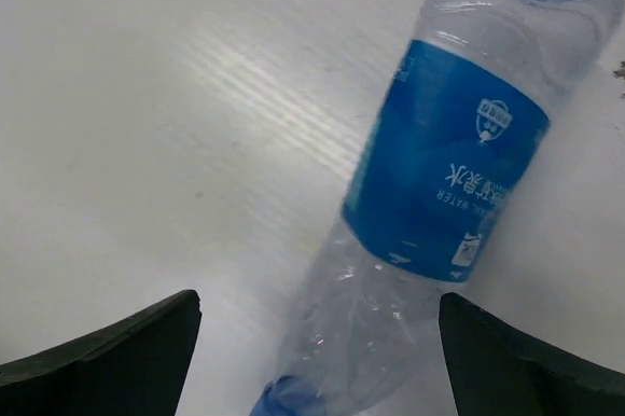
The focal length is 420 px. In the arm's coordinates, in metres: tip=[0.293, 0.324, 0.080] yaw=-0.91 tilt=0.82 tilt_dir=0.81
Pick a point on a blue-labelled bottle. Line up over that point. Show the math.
Blue-labelled bottle: pixel (492, 63)
Going straight down, the gripper lands at: (338, 283)
Gap right in the picture ~ 0.055 m
Gap up in the picture ~ 0.074 m
Picture right, in the arm's axes = (cos(yaw), sin(yaw)) = (cos(-0.91), sin(-0.91)) = (0.614, -0.790)
Picture up, in the arm's axes = (-sin(yaw), cos(yaw)) = (0.790, 0.614)
Move = gap right * picture right + gap up * picture up = 0.055 * (0.614, -0.790) + 0.074 * (0.790, 0.614) = (0.092, 0.002) m
Goal = tip + move = (0.293, 0.324) + (0.092, 0.002) = (0.385, 0.326) m
Length of the move = sqrt(0.092**2 + 0.002**2) = 0.092 m
Lined up already (within 0.02 m)? 0.092 >= 0.02, so no
